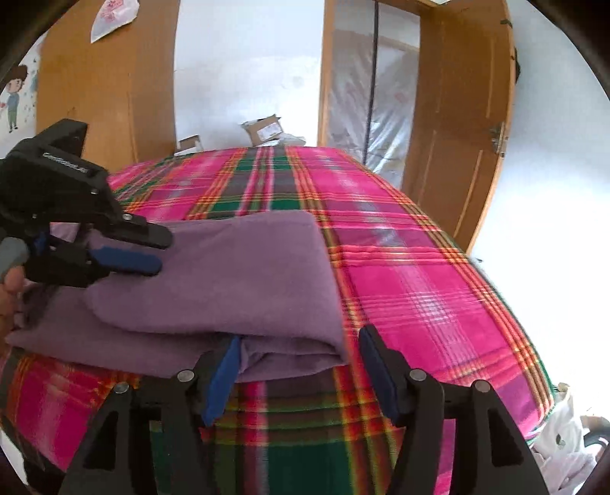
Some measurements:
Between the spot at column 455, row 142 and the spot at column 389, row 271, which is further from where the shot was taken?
In this photo, of the spot at column 389, row 271 and the spot at column 455, row 142, the more distant one is the spot at column 455, row 142.
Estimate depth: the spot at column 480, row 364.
From the viewpoint of this photo, the spot at column 480, row 364 is 11.0 centimeters away.
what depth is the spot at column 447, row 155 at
Looking through the camera, the spot at column 447, row 155 is about 123.7 centimeters away.
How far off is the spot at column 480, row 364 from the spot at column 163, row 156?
The 3D distance between the spot at column 163, row 156 and the spot at column 480, row 364 comes to 151.7 centimeters.
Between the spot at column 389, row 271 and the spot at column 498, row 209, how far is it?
In the real scene, the spot at column 498, row 209 and the spot at column 389, row 271 are separated by 153.8 centimeters, point to point.
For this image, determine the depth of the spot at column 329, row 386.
The spot at column 329, row 386 lies at roughly 10.9 centimeters from the camera.
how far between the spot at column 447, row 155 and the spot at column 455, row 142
The spot at column 447, row 155 and the spot at column 455, row 142 are 12.5 centimeters apart.
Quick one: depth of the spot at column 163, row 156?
Measured from the camera, the spot at column 163, row 156 is 108.1 centimeters away.
